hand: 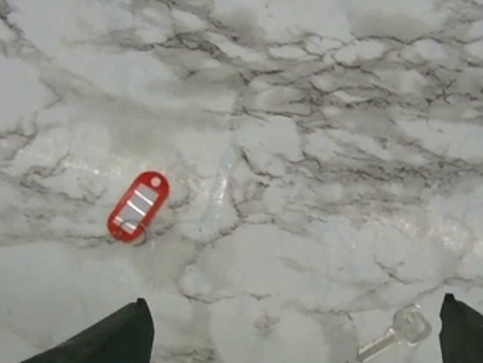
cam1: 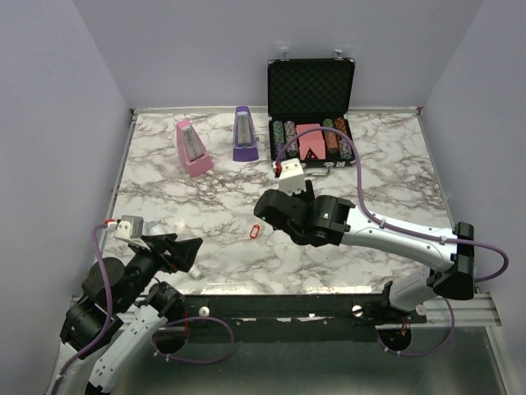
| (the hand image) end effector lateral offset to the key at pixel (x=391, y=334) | Right: 2 in. |
